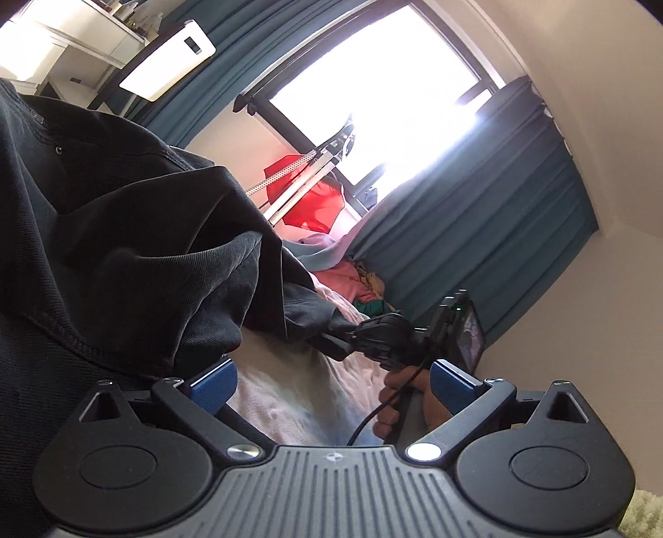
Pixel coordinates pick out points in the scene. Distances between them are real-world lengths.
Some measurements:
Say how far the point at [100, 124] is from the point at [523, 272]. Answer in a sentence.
Taking depth into account, the point at [100, 124] and the point at [523, 272] are 232.9 cm apart.
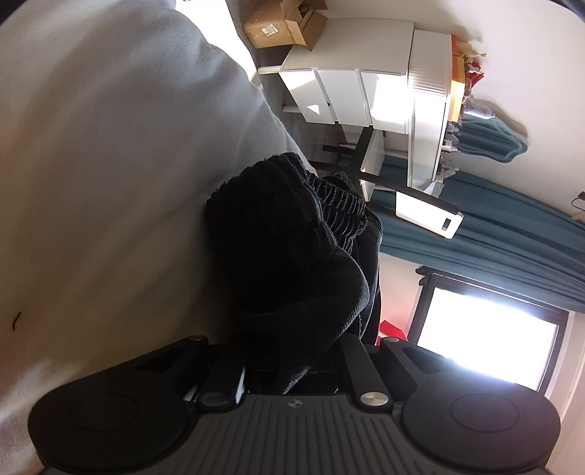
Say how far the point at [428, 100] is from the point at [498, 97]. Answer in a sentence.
Taking depth into account, the point at [428, 100] and the point at [498, 97] are 66.6 cm apart.
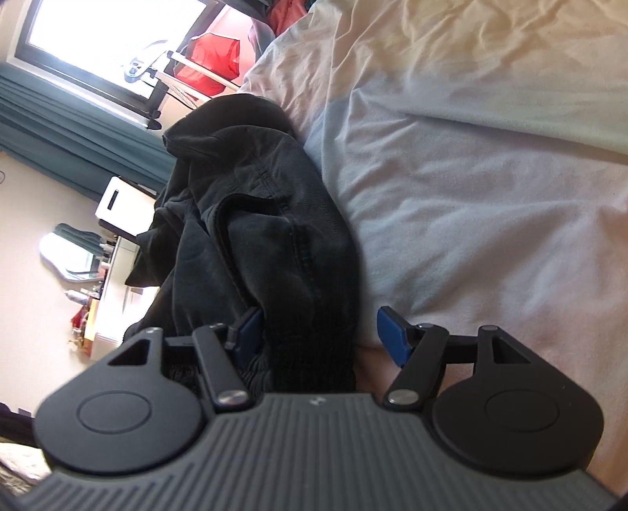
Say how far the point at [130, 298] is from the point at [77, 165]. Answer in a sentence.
Taking depth into account, the point at [130, 298] and the point at [77, 165] are 121.6 cm apart.
